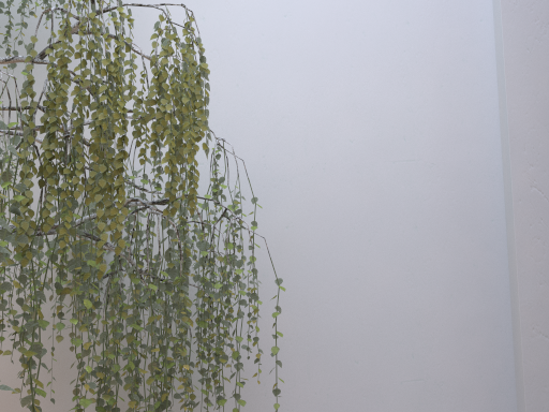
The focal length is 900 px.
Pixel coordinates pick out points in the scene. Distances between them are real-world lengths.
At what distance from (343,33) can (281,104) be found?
391 mm

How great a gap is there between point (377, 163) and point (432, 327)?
70cm

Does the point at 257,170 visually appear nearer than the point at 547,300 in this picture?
No

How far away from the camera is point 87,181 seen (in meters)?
2.72

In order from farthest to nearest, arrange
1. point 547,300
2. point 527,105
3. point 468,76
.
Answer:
point 468,76, point 527,105, point 547,300

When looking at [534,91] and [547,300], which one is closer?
[547,300]

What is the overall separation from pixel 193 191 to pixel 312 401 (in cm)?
101

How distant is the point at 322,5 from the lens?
12.7ft

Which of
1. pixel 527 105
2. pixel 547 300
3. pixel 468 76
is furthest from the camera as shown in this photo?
pixel 468 76

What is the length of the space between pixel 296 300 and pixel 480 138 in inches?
38.1

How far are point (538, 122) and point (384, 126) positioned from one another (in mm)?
625

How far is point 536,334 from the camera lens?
3.25 metres

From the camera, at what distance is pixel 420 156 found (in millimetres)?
3673

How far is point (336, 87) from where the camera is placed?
3779 mm

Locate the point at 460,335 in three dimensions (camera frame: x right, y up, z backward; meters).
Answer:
(0.69, -0.50, -3.46)

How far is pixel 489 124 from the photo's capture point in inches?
145

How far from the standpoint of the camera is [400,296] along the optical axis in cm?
352

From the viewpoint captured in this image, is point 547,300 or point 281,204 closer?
point 547,300

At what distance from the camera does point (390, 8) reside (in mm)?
3858

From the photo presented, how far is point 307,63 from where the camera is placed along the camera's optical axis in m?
3.82

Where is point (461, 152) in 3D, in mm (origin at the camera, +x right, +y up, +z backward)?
(720, 222, -3663)

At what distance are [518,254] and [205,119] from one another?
1356 mm

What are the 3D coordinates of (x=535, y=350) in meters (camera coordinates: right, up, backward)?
(0.93, -0.53, -3.23)
